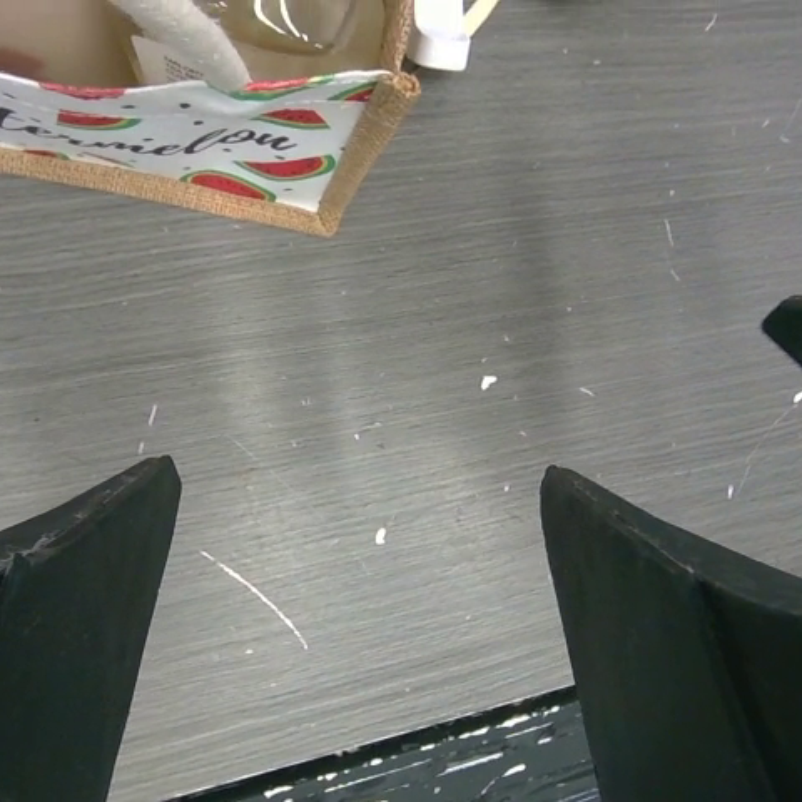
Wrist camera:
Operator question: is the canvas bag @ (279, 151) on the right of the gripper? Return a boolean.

false

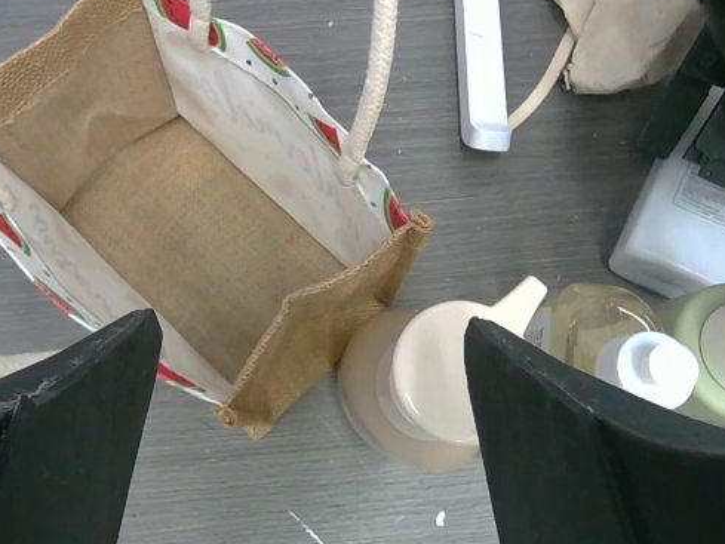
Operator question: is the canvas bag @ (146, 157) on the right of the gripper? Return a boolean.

false

